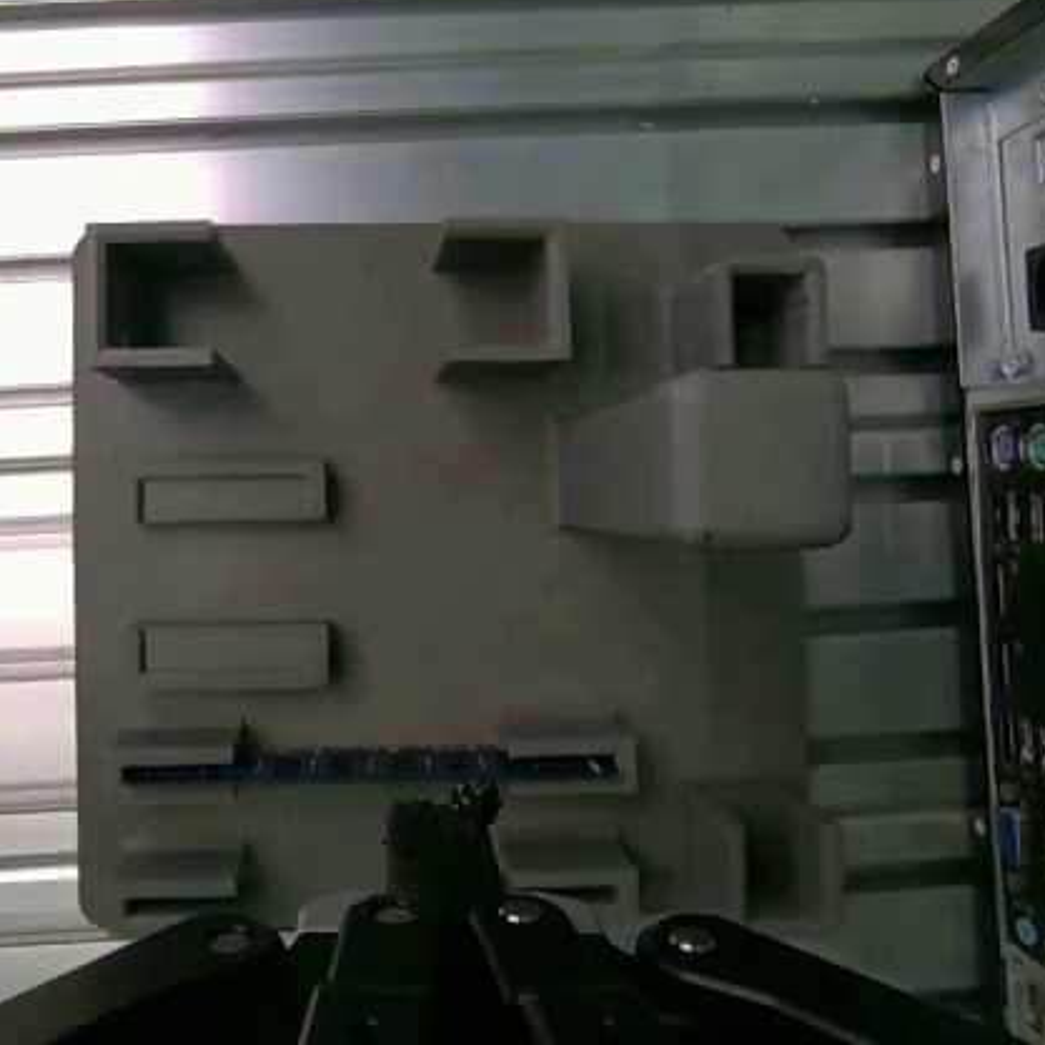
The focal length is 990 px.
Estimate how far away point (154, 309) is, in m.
0.295
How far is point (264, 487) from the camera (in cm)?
28.5
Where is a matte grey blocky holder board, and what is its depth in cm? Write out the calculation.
Pixel: (459, 499)
Endpoints: (77, 577), (801, 574)
Span in pixels = sqrt((801 - 77)^2 + (577 - 574)^2) = 724 px
Physical span: about 21.7 cm
Distance = focal length * physical span / span in pixels = 990 * 21.7 / 724 = 29.7 cm
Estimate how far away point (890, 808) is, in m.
0.304
